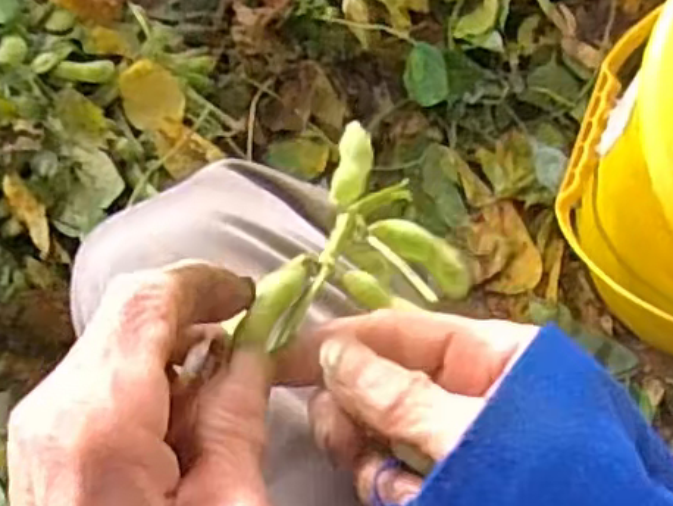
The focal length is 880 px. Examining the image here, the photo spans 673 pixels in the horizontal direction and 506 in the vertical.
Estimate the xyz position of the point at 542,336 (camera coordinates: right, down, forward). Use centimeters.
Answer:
(6.2, 2.5, 26.1)

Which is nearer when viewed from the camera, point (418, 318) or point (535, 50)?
point (418, 318)

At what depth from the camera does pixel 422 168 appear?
2.225 feet

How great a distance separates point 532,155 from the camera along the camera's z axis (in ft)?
2.16

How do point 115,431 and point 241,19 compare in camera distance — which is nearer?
point 115,431

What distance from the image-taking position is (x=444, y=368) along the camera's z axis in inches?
10.62

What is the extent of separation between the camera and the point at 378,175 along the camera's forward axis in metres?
0.68

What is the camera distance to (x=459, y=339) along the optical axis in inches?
10.49

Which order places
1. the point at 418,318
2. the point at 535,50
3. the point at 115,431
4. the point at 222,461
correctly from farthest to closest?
the point at 535,50
the point at 418,318
the point at 222,461
the point at 115,431

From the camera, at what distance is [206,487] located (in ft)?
0.74

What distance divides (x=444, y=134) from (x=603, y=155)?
5.58 inches

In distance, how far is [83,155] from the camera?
1.838 ft

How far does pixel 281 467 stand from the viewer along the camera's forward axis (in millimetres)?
308

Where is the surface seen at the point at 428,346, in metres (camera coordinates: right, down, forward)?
(0.029, 0.030, 0.272)

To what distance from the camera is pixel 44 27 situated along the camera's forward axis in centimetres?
59.3

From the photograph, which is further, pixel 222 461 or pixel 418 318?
pixel 418 318

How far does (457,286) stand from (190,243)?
0.344 feet

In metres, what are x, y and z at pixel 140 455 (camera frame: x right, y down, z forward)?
(-0.048, 0.050, 0.211)

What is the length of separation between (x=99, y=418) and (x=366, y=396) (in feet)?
0.27

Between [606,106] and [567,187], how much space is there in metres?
0.06

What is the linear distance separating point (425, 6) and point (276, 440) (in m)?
0.43

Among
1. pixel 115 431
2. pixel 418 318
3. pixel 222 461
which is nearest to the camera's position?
pixel 115 431

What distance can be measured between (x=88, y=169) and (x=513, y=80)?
303 millimetres
